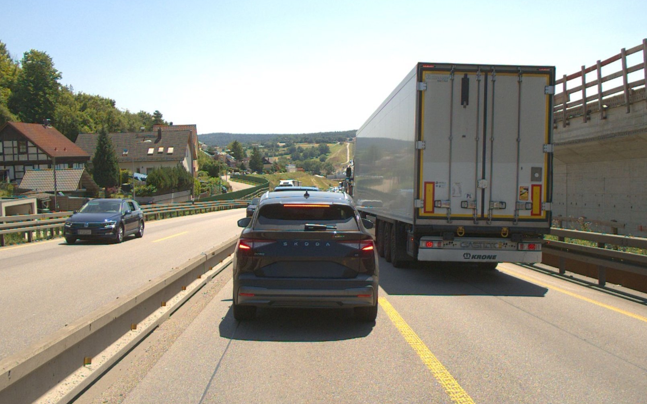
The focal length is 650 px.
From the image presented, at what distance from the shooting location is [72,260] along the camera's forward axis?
53.2 ft

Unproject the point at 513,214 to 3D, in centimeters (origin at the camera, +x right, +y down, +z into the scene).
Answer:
(345, 22, 1184)

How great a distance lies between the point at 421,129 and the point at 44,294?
274 inches

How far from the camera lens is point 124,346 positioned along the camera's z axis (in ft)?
20.5

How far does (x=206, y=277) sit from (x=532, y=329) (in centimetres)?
594

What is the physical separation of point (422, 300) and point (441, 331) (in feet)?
7.35

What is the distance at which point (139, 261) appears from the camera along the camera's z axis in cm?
1604

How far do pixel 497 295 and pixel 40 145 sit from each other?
74.2 m

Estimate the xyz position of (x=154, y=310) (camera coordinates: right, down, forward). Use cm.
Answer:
(-208, 128, 796)

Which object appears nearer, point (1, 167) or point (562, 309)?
point (562, 309)

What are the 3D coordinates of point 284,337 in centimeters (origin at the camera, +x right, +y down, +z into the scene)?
(-43, 144, 727)

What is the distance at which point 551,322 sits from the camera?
8253 millimetres

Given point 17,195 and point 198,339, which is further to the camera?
point 17,195

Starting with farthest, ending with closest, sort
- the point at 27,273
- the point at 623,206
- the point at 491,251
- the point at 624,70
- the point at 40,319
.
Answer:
the point at 623,206, the point at 624,70, the point at 27,273, the point at 491,251, the point at 40,319

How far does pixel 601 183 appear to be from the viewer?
2244cm

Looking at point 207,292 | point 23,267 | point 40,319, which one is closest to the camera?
point 40,319

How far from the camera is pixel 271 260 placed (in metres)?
7.25

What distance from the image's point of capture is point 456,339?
722 centimetres

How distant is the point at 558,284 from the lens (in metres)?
12.0

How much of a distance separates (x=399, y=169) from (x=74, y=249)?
1073 centimetres

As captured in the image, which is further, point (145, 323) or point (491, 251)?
point (491, 251)

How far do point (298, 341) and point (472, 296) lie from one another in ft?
14.3

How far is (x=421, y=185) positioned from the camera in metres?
11.7
